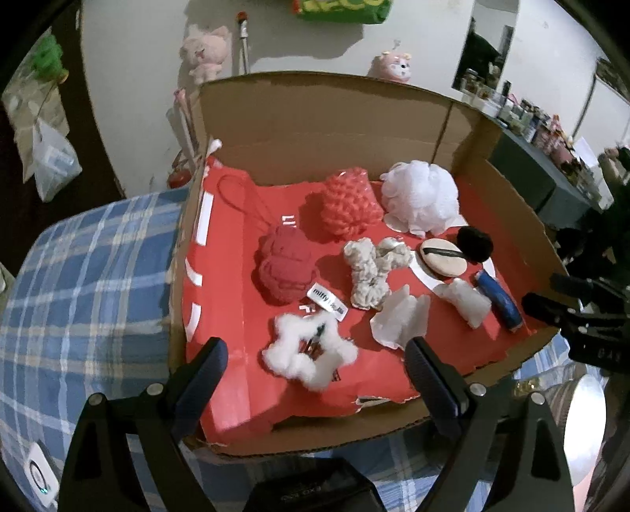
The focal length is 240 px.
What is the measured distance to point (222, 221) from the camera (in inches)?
7.71

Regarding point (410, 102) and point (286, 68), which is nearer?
point (410, 102)

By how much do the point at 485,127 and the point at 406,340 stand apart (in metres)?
0.300

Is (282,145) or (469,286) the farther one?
(282,145)

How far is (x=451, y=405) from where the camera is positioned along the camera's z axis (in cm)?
6.1

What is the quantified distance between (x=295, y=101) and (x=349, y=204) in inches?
4.69

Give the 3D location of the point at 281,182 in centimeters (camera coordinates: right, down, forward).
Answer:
(-4.0, -10.9, 27.2)

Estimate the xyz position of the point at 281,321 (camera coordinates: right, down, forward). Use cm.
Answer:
(-2.4, 3.4, 16.6)

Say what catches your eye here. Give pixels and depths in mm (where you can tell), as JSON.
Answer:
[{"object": "white mesh puff", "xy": [421, 197]}, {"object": "blue plaid tablecloth", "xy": [79, 275]}, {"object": "white fluffy star", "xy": [308, 350], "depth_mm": 164}, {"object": "white scrunchie", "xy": [371, 271], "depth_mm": 175}, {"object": "pink mesh puff", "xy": [350, 205]}, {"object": "cardboard box", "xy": [315, 114], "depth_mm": 208}]

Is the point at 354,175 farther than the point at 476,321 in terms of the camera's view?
Yes

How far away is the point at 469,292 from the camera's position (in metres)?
0.188

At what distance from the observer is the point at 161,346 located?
0.160 metres

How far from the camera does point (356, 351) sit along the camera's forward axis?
16.2 centimetres

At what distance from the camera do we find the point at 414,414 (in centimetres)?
12.2

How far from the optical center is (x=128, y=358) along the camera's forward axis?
0.487ft

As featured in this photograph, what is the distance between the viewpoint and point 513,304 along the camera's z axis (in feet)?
0.621

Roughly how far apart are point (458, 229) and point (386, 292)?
0.167m

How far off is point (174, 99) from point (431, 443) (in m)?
1.268
